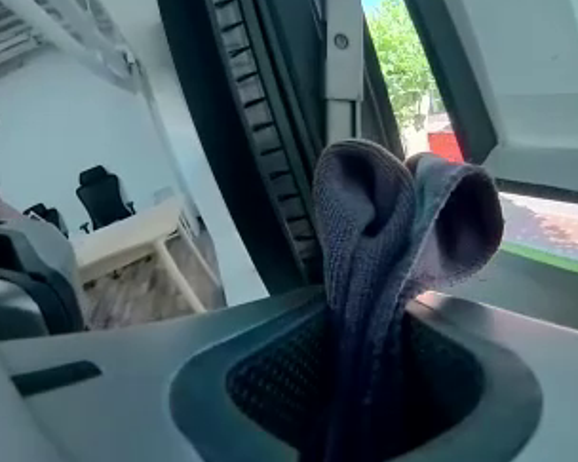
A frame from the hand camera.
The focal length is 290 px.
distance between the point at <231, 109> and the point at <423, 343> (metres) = 0.15
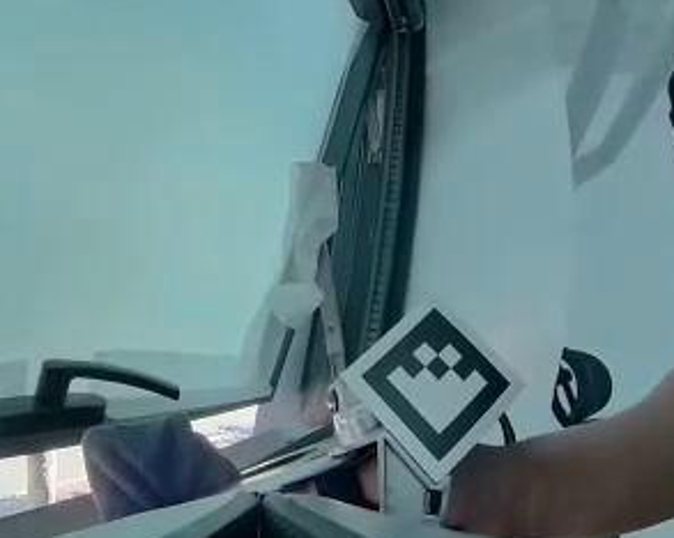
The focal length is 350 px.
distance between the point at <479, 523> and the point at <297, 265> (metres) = 0.45
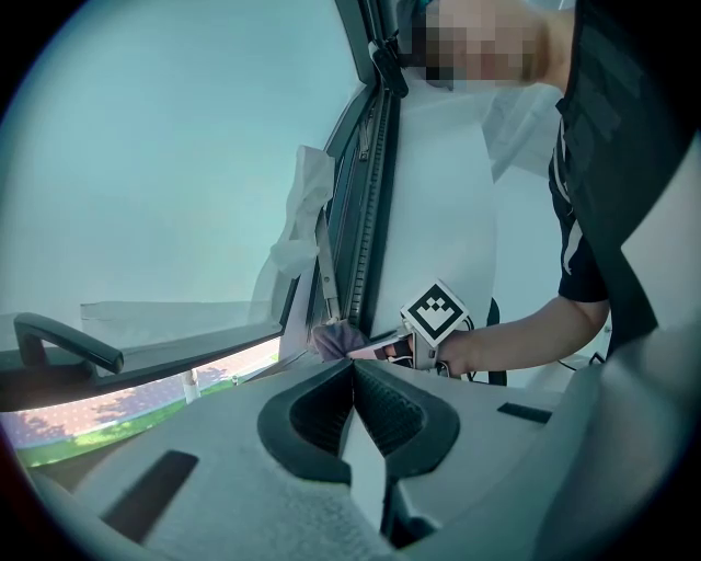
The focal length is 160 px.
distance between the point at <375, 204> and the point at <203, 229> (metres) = 0.31
